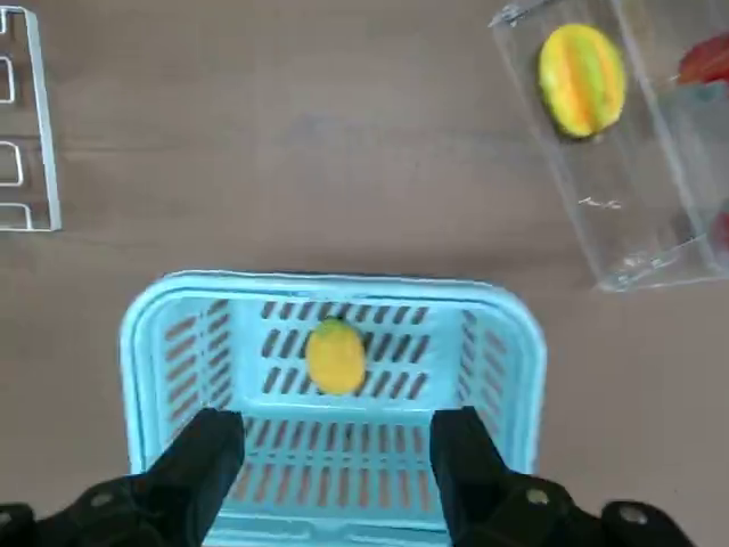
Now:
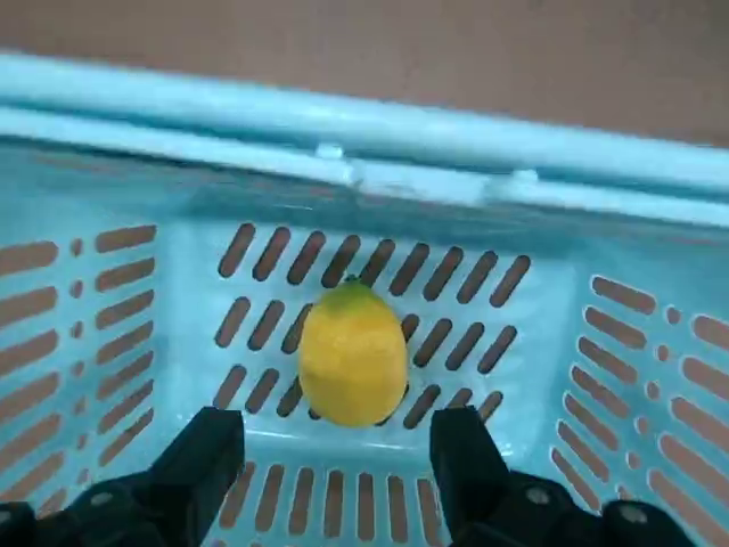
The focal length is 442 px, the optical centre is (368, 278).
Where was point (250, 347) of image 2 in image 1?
[280, 356]
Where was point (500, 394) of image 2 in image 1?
[424, 375]
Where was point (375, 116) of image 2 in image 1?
[313, 286]
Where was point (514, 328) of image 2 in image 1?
[428, 336]
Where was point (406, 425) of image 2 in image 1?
[371, 395]
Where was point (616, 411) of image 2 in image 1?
[470, 378]
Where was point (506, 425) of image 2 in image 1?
[430, 393]
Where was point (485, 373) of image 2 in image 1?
[415, 362]
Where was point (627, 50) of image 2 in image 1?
[472, 183]
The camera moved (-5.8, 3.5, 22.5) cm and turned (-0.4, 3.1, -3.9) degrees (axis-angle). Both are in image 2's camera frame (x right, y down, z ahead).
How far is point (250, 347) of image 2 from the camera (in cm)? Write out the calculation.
Match in image 1: (280, 356)
Lens distortion: small
With the camera's turn undone = (280, 356) rotated by (0.4, -3.1, 3.9) degrees = (250, 347)
Shift in x = 250 - 250 = 0 px, too small to triangulate
Depth by eye ~ 29.1 cm
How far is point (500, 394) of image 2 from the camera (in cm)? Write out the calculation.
Match in image 1: (424, 375)
Lens distortion: small
With the camera's turn undone = (424, 375) rotated by (0.4, -3.1, 3.9) degrees = (393, 374)
Shift in x = 393 - 500 = -107 px
Pixels from centre = 393 - 368 = 25 px
Depth = (focal length * move right - pixels from centre * move ahead) / shift = (442 * (-5.8) - 25 * 22.5) / (-107) = (-2563.6 - 562.5) / (-107) = -3126.1 / (-107) = 29.2 cm
